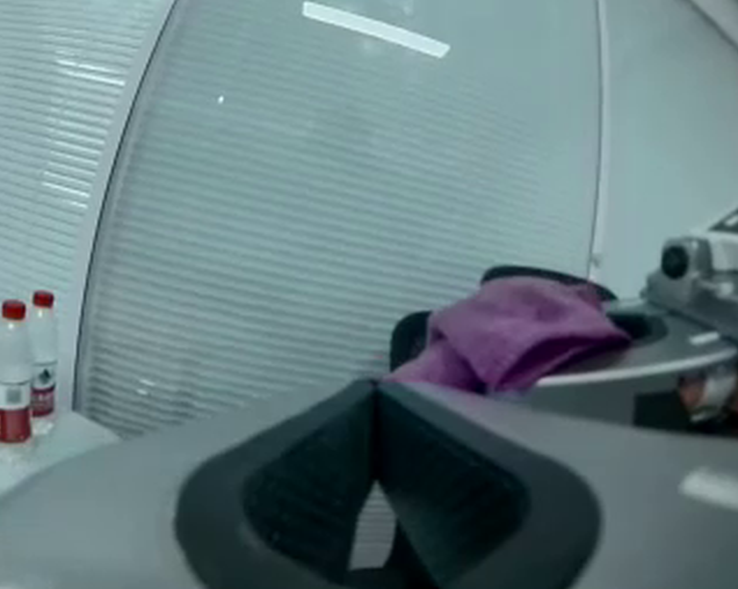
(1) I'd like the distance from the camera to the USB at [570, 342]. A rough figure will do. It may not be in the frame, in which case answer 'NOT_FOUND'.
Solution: NOT_FOUND
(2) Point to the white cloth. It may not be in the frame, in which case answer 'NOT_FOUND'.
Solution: NOT_FOUND
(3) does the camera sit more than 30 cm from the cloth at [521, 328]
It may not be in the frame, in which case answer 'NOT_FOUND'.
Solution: no
